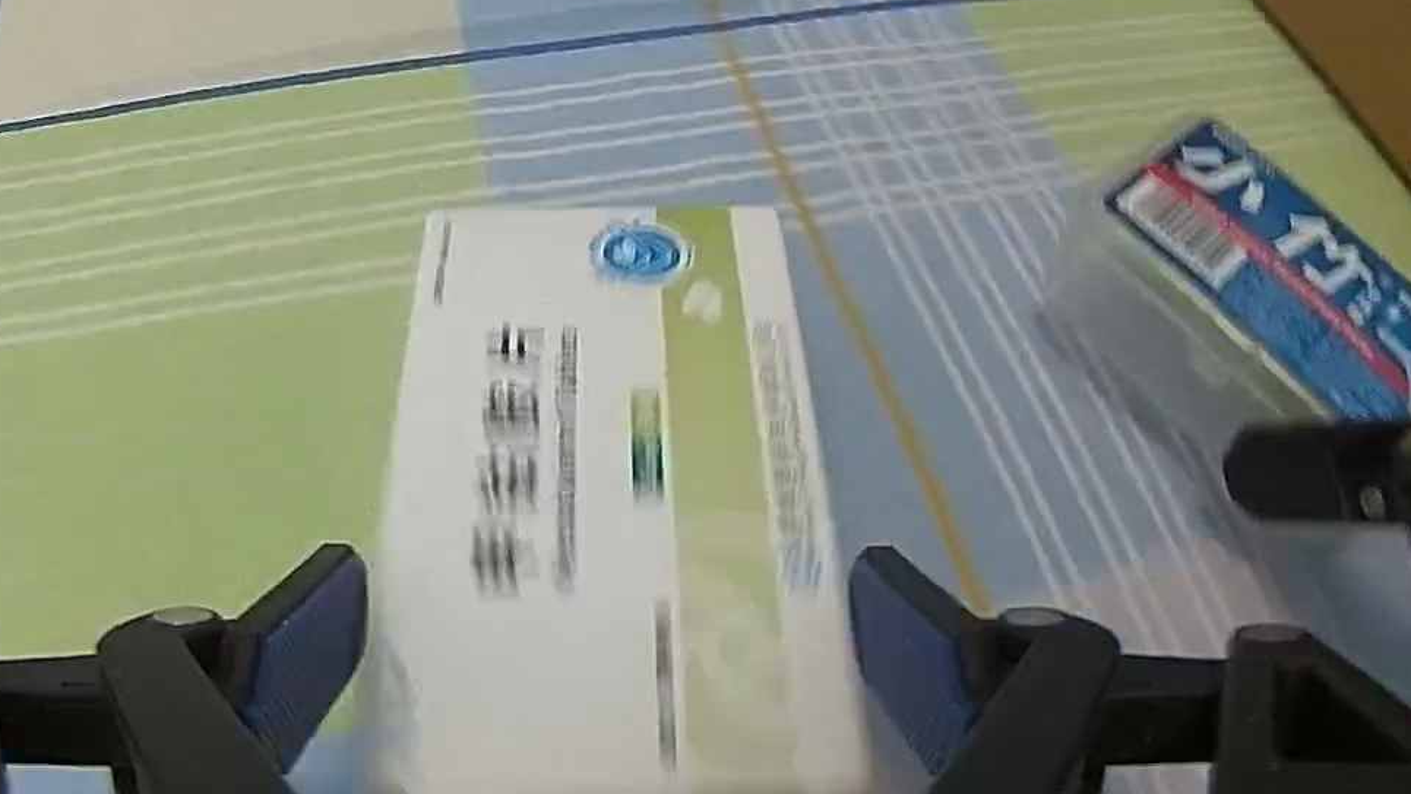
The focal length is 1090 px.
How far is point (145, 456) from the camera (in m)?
0.206
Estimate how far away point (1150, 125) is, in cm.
27.5
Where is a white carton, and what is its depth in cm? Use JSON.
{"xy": [613, 645], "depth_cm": 13.9}
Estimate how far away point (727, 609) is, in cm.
14.3
